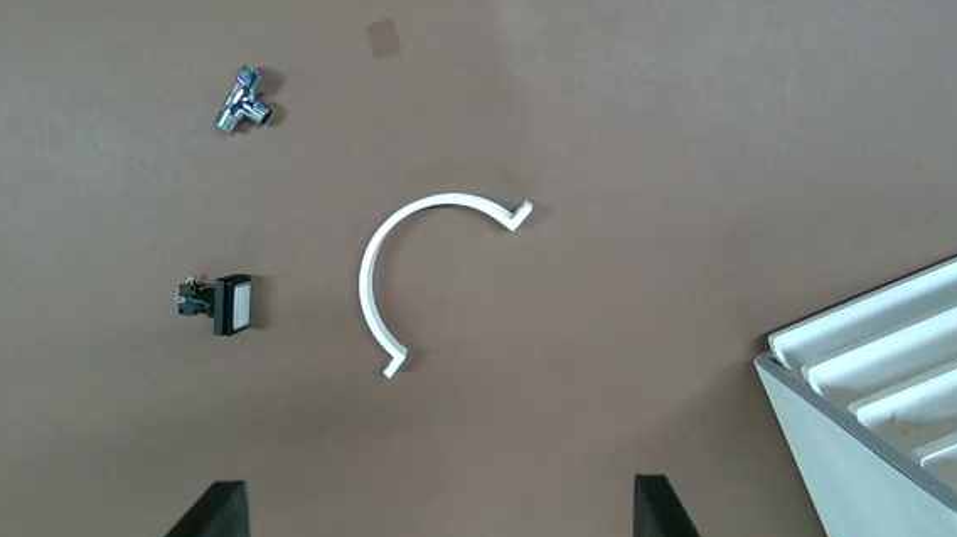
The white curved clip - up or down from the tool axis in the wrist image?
Up.
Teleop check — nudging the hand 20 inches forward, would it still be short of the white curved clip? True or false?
False.
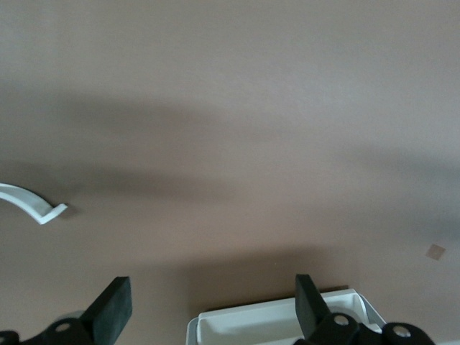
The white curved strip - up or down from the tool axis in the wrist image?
Up.
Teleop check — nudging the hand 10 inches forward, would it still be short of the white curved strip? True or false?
False.
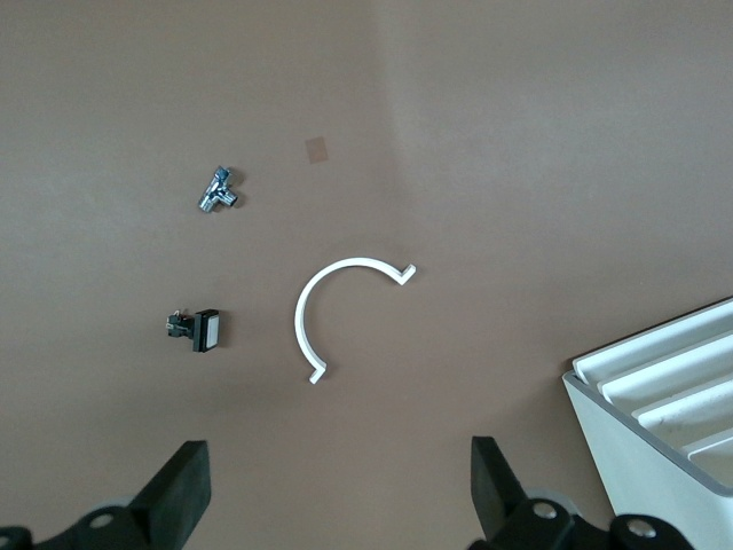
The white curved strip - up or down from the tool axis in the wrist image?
Up.
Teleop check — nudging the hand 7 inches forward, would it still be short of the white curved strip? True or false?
True.
